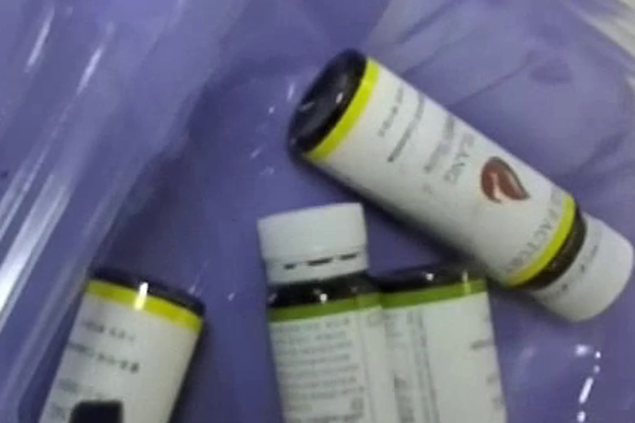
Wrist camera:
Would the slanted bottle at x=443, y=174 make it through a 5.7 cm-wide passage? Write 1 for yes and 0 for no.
1
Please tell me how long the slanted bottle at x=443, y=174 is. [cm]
8.2 cm
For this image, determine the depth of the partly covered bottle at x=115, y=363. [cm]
20.3 cm
